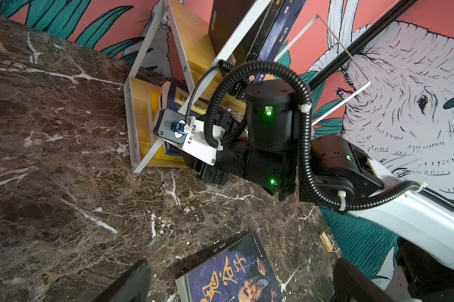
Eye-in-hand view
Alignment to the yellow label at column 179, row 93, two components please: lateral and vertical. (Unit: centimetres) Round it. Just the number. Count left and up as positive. [+12, +3]
